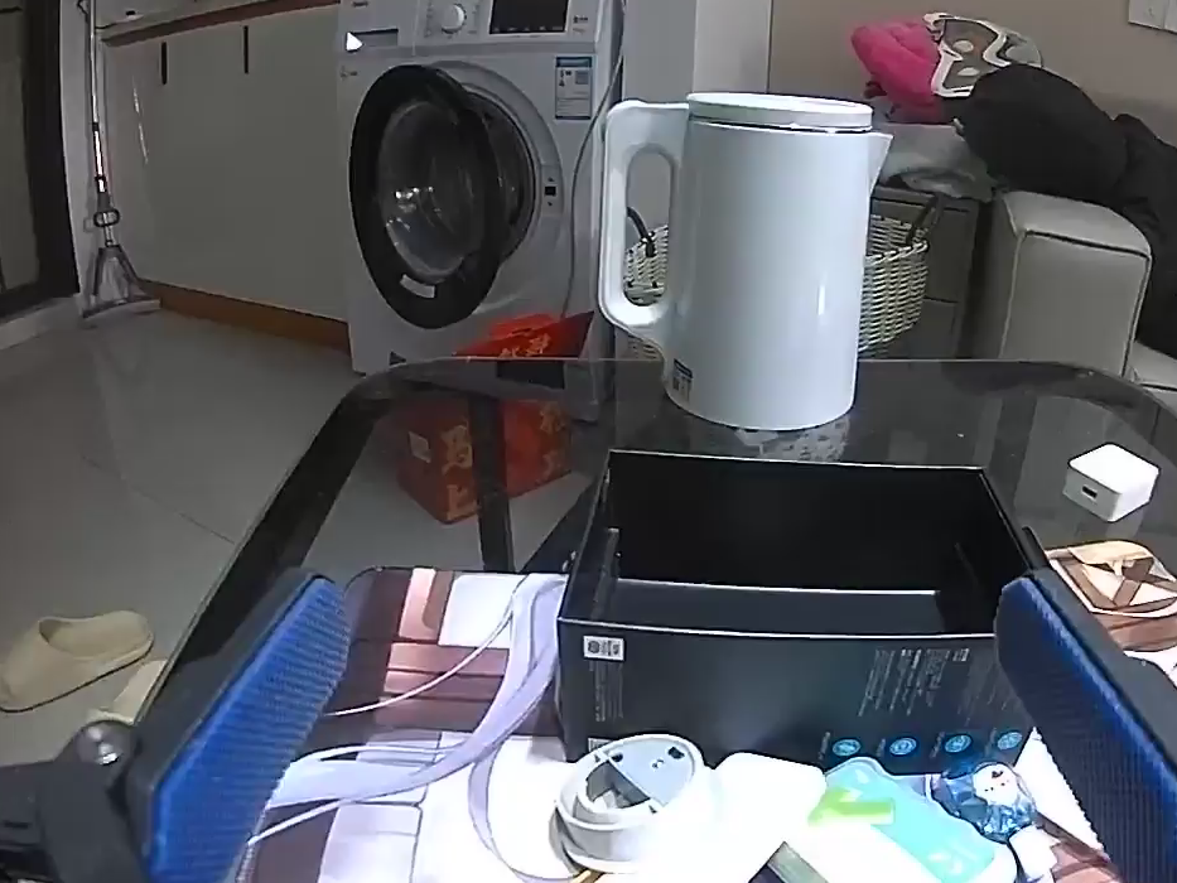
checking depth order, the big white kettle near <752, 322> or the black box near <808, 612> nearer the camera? the black box
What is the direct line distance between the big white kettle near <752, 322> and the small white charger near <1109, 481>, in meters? about 0.260 m
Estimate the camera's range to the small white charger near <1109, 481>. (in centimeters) about 42.8 cm
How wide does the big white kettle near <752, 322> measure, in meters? about 0.186 m
